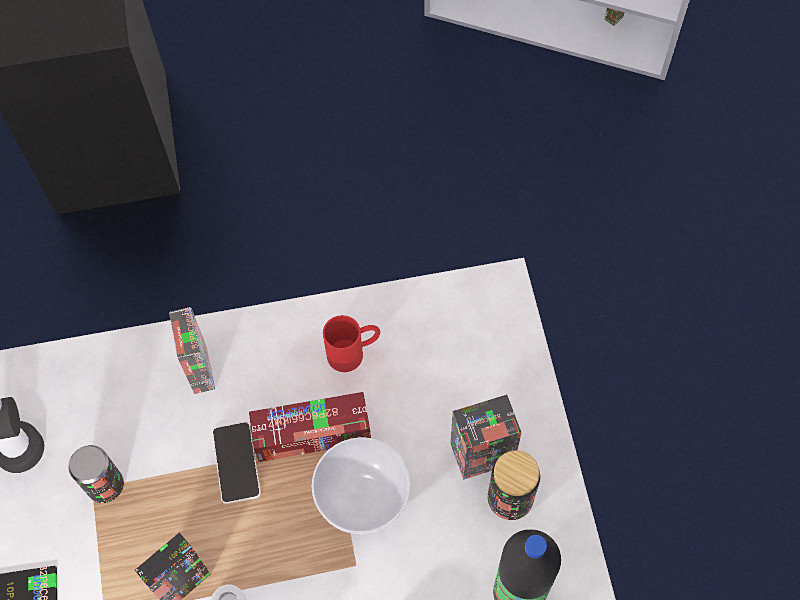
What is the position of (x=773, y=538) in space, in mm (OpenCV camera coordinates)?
(911, 582, 2893)

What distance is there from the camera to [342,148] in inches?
133.99

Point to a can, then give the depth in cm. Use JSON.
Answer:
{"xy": [96, 474], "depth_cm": 193.8}

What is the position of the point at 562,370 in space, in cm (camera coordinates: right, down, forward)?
(42.4, 18.4, 309.4)

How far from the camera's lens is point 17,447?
202.0cm

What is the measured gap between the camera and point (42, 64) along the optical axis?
2747 millimetres

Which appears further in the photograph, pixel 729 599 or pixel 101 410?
pixel 729 599

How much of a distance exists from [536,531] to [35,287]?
192.2cm

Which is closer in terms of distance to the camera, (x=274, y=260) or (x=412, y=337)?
(x=412, y=337)

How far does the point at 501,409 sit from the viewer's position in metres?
1.933

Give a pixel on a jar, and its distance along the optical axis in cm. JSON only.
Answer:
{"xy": [513, 485], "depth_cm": 189.0}

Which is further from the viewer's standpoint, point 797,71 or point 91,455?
point 797,71

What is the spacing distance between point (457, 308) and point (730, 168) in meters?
1.478

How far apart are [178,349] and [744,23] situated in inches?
91.19

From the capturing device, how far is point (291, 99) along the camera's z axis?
11.418 feet

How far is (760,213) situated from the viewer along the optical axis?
10.794ft

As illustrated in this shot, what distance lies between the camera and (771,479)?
295.8cm

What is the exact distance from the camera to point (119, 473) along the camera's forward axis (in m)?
2.029

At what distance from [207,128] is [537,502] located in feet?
5.983
